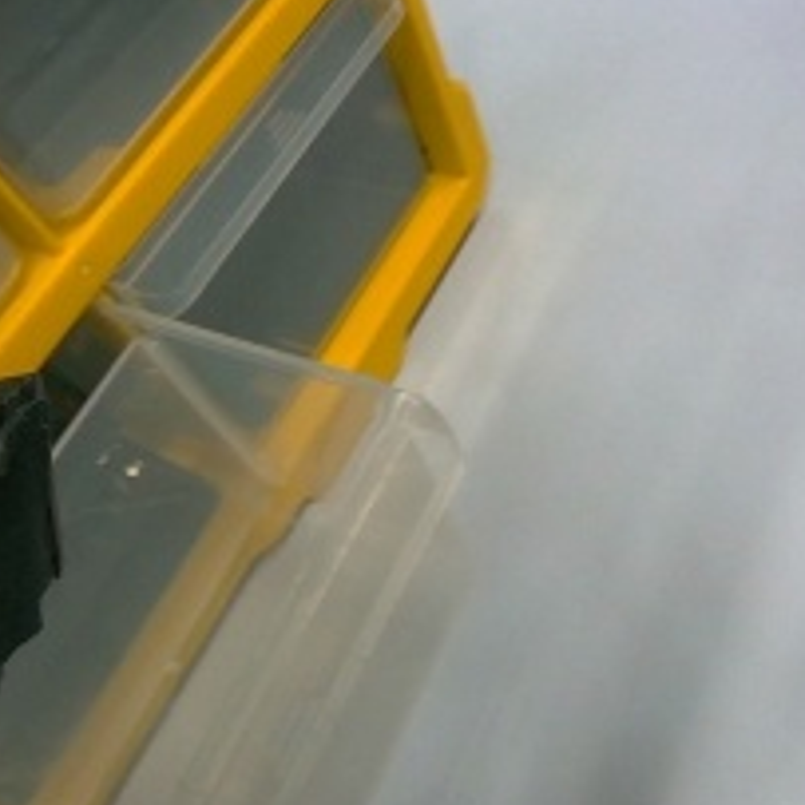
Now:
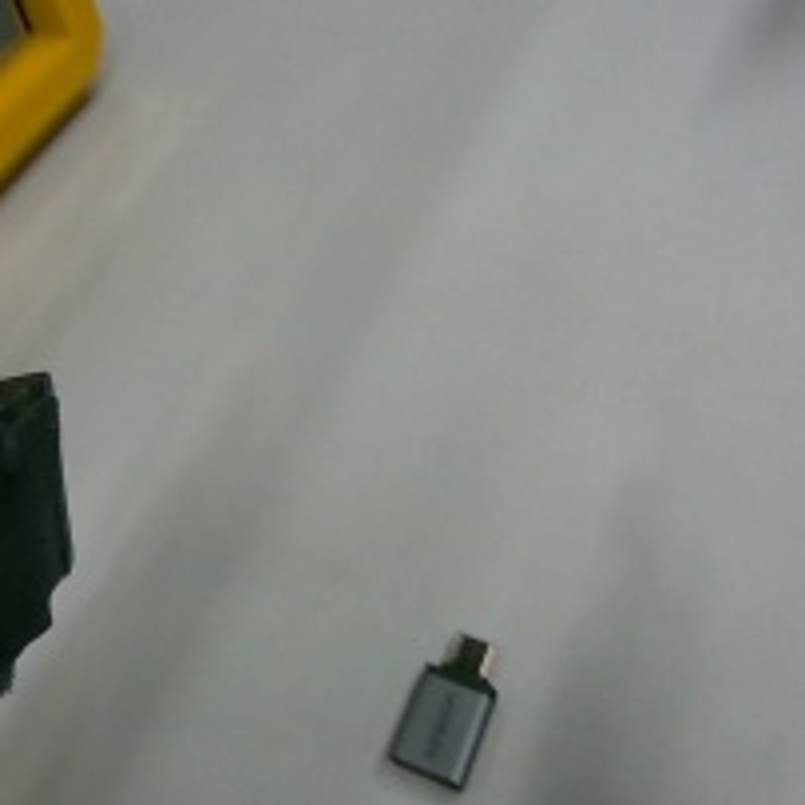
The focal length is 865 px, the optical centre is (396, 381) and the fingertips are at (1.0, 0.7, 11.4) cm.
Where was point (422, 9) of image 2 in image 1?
[791, 101]
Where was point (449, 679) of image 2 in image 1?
out of view
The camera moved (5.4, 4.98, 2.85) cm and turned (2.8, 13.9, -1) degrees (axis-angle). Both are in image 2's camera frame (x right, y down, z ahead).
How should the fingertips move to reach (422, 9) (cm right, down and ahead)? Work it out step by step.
Match in image 1: (791, 101)
Lens distortion: small
Corrected for the turn = (791, 101) rotated by (-2.8, -13.9, 1) degrees = (559, 171)
Shift in y = 171 − 9 = 162 px
Pixels from centre = 171 − 381 = -210 px
Depth = (focal length × move down − pixels from centre × move ahead) ÷ shift = (865 × 4.98 − (-210) × 2.85) ÷ 162 = (4307.7 − (-598.5)) ÷ 162 = 4906.2 ÷ 162 = 30.3 cm
Right of the camera = (x − centre x) × depth ÷ focal length = (422 − 396) × 30.3 ÷ 865 = 0.9 cm
Down from the camera = (y − centre y) × depth ÷ focal length = (9 − 381) × 30.3 ÷ 865 = -13.0 cm
Offset = (right, down, depth) − fingertips = (0.9, -13.0, 30.3) − (1.0, 0.7, 11.4) = (-0.1, -13.7, 18.9) cm
Would the fingertips close on that exact spot? no
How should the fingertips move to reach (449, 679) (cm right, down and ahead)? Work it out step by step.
Match in image 1: out of view, so can't triangulate
Depth by eye ≈ 15.9 cm
Right of the camera = (x − centre x) × depth ÷ focal length = (449 − 396) × 15.9 ÷ 865 = 1.0 cm
Down from the camera = (y − centre y) × depth ÷ focal length = (679 − 381) × 15.9 ÷ 865 = 5.5 cm
Offset = (right, down, depth) − fingertips = (1.0, 5.5, 15.9) − (1.0, 0.7, 11.4) = (0.0, 4.8, 4.5) cm
Would the fingertips close on that exact spot? no
